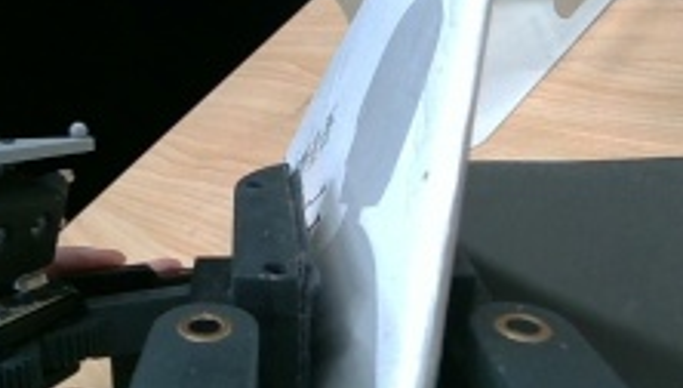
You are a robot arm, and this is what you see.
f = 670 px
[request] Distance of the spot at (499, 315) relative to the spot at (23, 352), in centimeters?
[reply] 16.3 centimeters.
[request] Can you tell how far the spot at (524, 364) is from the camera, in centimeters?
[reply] 7.0 centimeters.
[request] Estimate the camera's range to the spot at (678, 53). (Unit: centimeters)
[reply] 29.9 centimeters.
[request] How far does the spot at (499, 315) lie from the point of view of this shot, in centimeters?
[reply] 8.0 centimeters.
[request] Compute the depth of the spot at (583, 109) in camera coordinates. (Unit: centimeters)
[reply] 30.4 centimeters.
